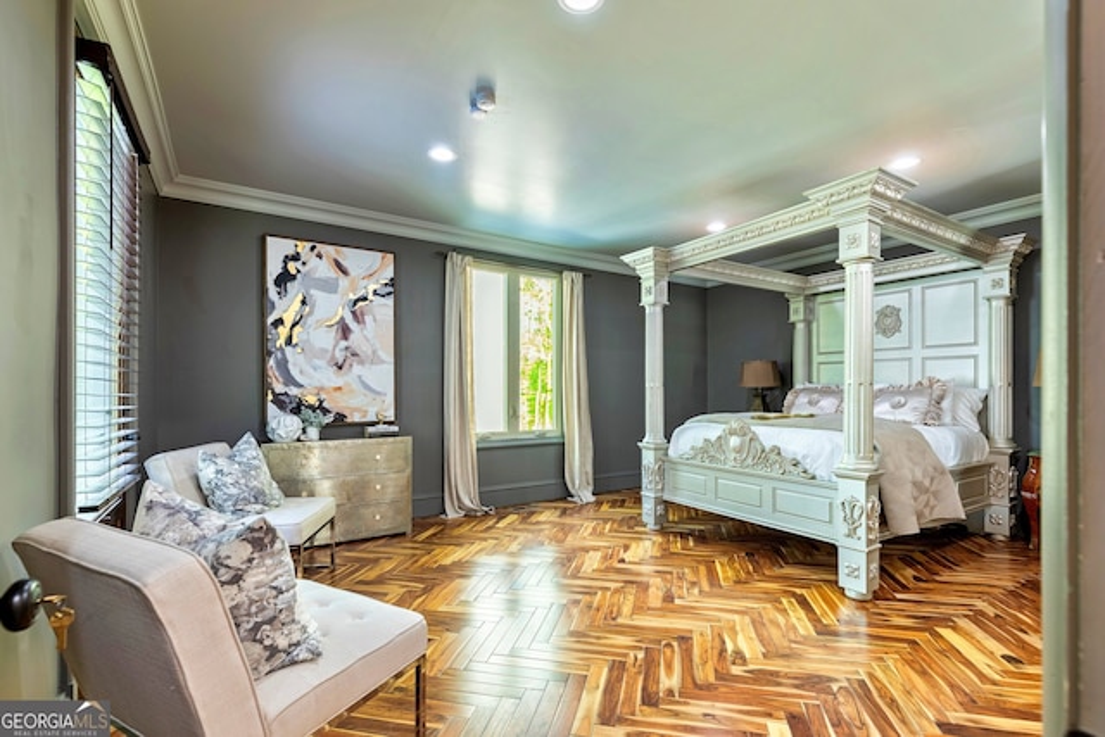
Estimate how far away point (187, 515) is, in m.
1.423
